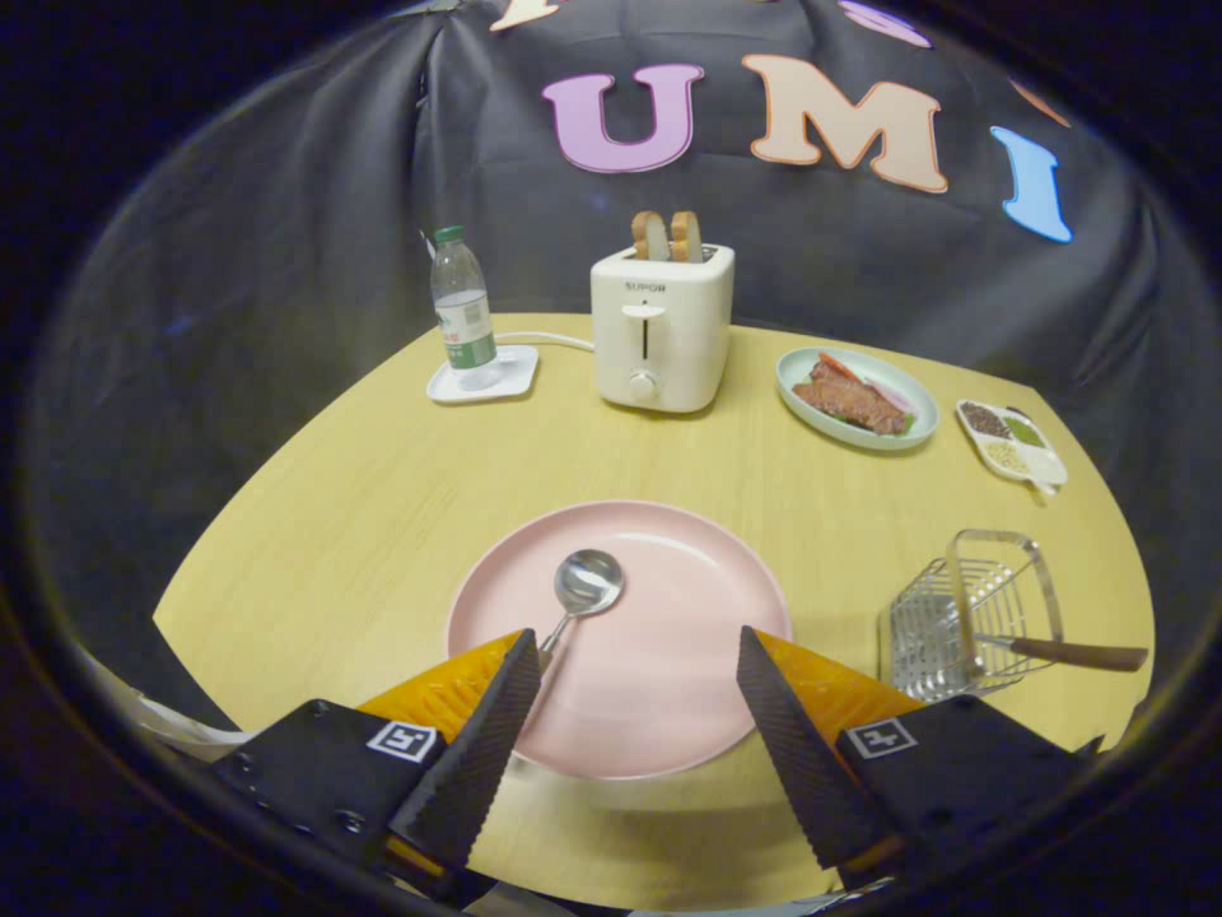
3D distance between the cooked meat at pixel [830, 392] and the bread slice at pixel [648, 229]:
284 millimetres.
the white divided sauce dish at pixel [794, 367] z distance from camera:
492 millimetres.
